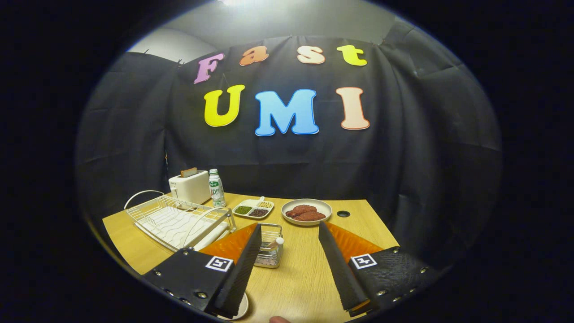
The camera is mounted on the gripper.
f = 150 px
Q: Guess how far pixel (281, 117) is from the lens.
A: 74.8 cm.
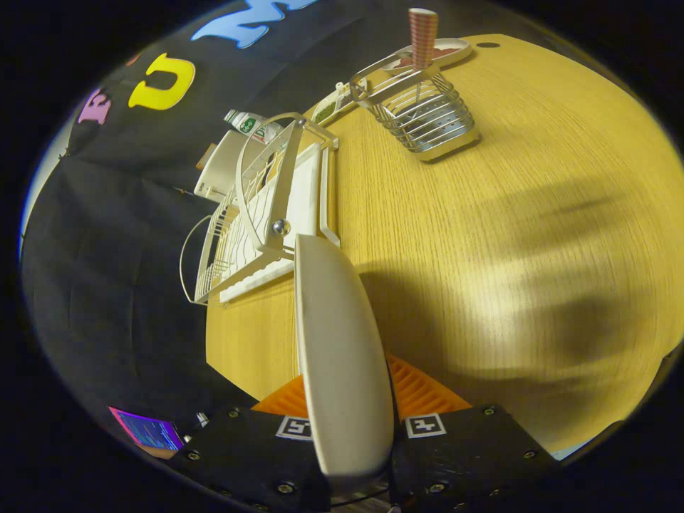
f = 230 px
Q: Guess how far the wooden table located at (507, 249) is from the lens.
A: 13.0 cm.
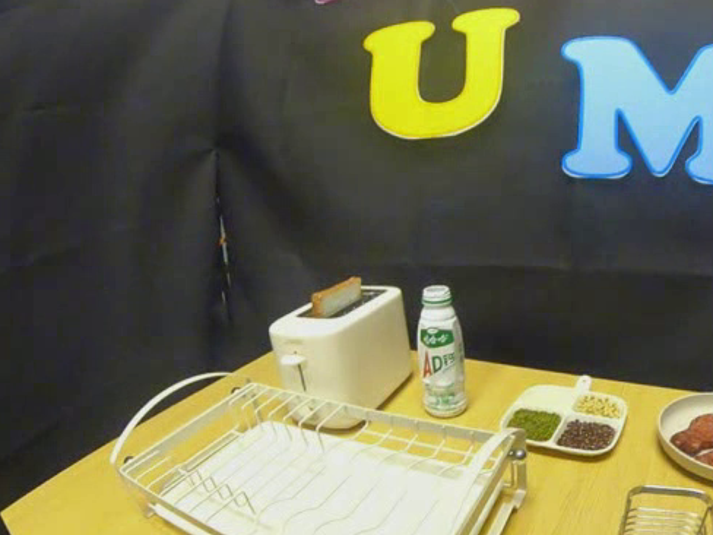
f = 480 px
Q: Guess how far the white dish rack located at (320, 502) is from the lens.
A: 45.5 cm.
